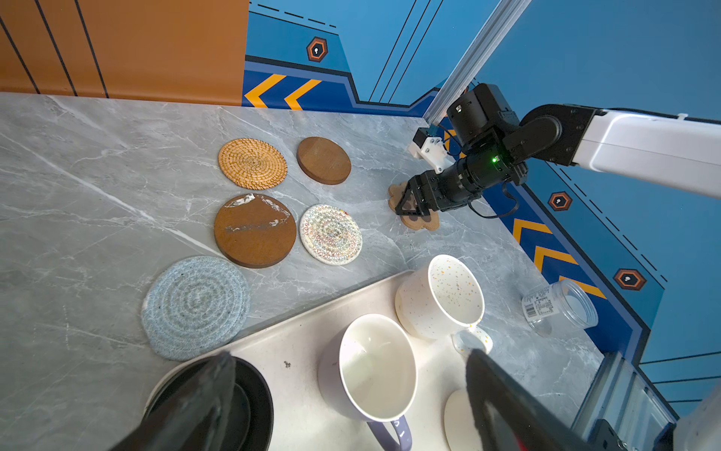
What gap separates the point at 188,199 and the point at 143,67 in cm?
22.5

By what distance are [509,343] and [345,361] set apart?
0.319 metres

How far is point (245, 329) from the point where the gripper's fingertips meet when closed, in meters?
0.245

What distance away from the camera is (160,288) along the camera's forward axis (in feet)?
0.907

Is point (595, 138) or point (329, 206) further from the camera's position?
point (329, 206)

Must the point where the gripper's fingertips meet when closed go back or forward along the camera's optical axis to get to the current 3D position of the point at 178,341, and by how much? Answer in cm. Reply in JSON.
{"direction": "forward", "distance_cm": 16.6}

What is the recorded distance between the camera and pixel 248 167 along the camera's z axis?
1.350 feet

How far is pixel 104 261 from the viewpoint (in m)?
0.274

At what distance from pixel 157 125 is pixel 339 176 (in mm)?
295

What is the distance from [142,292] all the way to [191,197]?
0.424 feet

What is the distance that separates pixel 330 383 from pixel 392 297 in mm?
167

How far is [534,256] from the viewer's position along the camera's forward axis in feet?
2.216

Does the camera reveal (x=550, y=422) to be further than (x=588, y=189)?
No

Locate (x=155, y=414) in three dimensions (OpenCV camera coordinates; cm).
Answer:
(-5.1, 4.7, 6.6)

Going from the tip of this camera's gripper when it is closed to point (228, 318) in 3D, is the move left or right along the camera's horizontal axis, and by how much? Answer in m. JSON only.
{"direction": "left", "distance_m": 0.140}

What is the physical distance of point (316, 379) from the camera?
29.5 centimetres

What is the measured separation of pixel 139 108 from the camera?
0.393m

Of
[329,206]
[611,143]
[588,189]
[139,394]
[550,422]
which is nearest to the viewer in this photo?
[550,422]

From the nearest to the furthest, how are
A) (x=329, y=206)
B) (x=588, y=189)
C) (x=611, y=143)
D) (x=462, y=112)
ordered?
(x=611, y=143) → (x=462, y=112) → (x=329, y=206) → (x=588, y=189)

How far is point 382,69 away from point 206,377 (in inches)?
26.45

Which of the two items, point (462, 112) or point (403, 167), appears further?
point (403, 167)

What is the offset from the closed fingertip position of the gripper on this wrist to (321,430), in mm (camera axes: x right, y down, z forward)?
(-32, 159, 177)

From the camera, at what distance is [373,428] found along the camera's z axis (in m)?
0.267

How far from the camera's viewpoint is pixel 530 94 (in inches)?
24.77

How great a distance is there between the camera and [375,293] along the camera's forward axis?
1.261 feet

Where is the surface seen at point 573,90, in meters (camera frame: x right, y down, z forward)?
(0.498, -0.273, 0.565)

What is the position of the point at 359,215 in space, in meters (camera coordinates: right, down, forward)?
(0.015, -0.010, 0.465)
